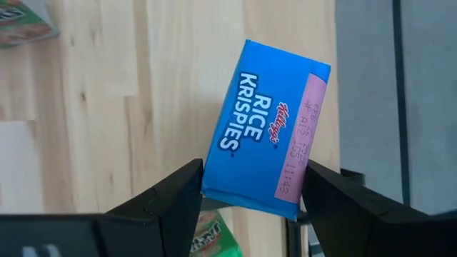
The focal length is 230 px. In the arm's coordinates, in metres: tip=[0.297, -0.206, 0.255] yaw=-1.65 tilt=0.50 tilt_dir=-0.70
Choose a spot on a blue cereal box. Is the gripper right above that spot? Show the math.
Blue cereal box: at (267, 123)
Where the gripper would land: (254, 169)
Offset right in the image ≈ 0.000 m
Offset up in the image ≈ 0.021 m
Image right, in the arm's axes = (cos(yaw), sin(yaw)) = (cos(-1.65), sin(-1.65)) = (-0.079, -0.997)
Image up, in the arm's axes = (-sin(yaw), cos(yaw)) = (0.997, -0.079)
Move = offset right × image right + offset up × image up = 0.000 × (-0.079, -0.997) + 0.021 × (0.997, -0.079) = (0.021, -0.002) m
Goal = tip + move = (0.297, -0.206) + (0.021, -0.002) = (0.318, -0.208) m
Distance to move = √(0.021² + (-0.002)²) = 0.021 m
Lined up (within 0.02 m)? 0.021 ≥ 0.02, so no
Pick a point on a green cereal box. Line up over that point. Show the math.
Green cereal box: at (27, 26)
Where the gripper would land: (254, 169)
Offset right in the image ≈ -0.191 m
Offset up in the image ≈ 0.145 m
Image right, in the arm's axes = (cos(yaw), sin(yaw)) = (cos(-1.65), sin(-1.65)) = (-0.079, -0.997)
Image up, in the arm's axes = (-sin(yaw), cos(yaw)) = (0.997, -0.079)
Move = offset right × image right + offset up × image up = -0.191 × (-0.079, -0.997) + 0.145 × (0.997, -0.079) = (0.160, 0.179) m
Goal = tip + move = (0.297, -0.206) + (0.160, 0.179) = (0.457, -0.027) m
Distance to move = √(0.160² + 0.179²) = 0.240 m
Lined up to begin with (within 0.02 m)? 0.240 ≥ 0.02, so no
